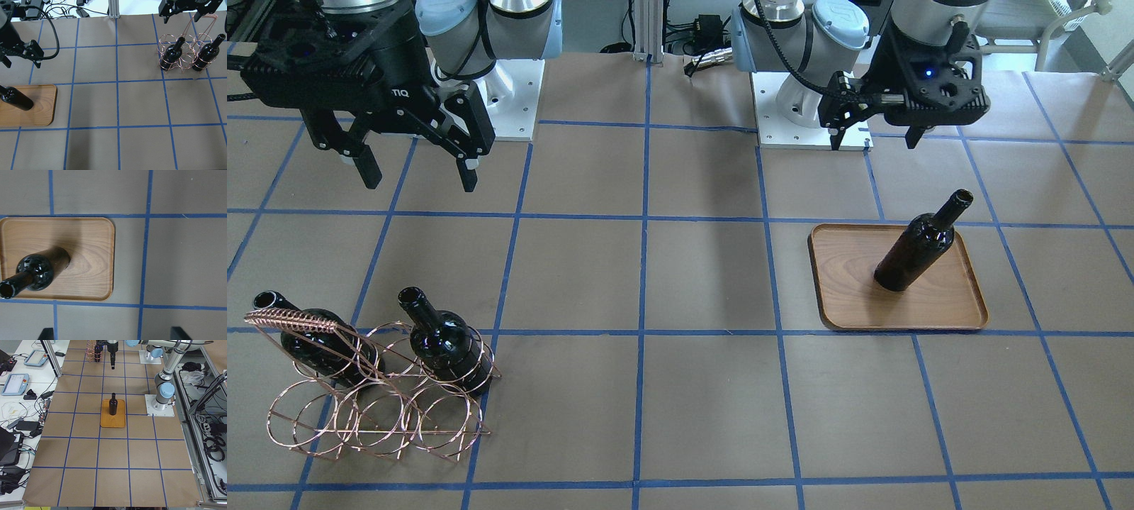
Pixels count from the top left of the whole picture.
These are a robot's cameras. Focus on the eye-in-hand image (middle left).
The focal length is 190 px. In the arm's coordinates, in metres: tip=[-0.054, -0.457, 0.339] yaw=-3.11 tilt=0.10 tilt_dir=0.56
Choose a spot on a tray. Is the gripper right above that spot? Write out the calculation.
Tray: at (90, 242)
Where the gripper would land: (112, 263)
Offset right in the picture ≈ -0.057 m
Offset up in the picture ≈ 0.056 m
Picture right, in the arm's axes = (cos(yaw), sin(yaw)) = (cos(-3.11), sin(-3.11)) = (-1.000, -0.032)
Picture up, in the arm's axes = (-sin(yaw), cos(yaw)) = (0.032, -1.000)
Move = offset right × picture right + offset up × picture up = -0.057 × (-1.000, -0.032) + 0.056 × (0.032, -1.000) = (0.059, -0.054) m
New position = tip + move = (-0.054, -0.457) + (0.059, -0.054) = (0.005, -0.511) m
Distance to move = √(0.059² + (-0.054)²) = 0.080 m
Lined up (within 0.02 m)? 0.080 ≥ 0.02, so no
